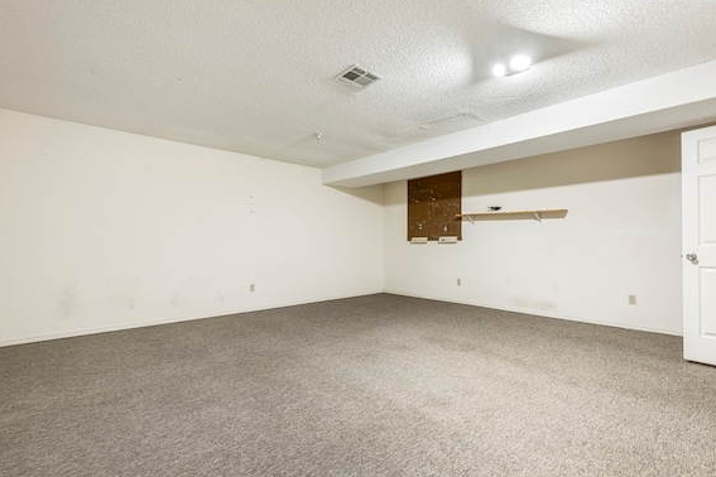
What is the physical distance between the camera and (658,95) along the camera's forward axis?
8.06 feet

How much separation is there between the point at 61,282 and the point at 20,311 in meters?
0.41

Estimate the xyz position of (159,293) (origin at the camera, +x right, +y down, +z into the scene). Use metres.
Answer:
(-2.60, 0.73, 4.39)

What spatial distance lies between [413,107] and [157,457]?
10.7 feet

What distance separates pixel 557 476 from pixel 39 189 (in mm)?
5142

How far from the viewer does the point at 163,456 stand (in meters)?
1.63

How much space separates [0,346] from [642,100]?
21.1 ft

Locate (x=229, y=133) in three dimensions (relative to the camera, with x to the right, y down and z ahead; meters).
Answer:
(-1.59, -1.32, 4.14)

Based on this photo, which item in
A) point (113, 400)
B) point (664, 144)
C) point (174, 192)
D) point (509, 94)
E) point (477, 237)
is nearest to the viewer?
point (113, 400)

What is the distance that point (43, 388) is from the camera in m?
2.46

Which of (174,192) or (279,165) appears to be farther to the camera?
(279,165)

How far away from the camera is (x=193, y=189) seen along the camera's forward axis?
469 cm

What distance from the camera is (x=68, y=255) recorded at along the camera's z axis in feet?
12.5

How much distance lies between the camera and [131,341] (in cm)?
361

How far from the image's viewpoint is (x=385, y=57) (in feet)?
7.69

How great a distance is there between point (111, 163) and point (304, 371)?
3.54 meters

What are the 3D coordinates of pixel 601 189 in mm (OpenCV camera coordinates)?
(3188, -630, 3988)

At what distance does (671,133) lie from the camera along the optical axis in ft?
11.4

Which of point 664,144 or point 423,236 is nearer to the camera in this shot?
point 664,144

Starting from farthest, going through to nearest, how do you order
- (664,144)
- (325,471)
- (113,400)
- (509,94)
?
(664,144) → (509,94) → (113,400) → (325,471)

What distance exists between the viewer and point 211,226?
482 cm

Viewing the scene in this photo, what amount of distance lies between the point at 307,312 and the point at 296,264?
103 cm

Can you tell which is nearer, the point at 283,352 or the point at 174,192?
the point at 283,352
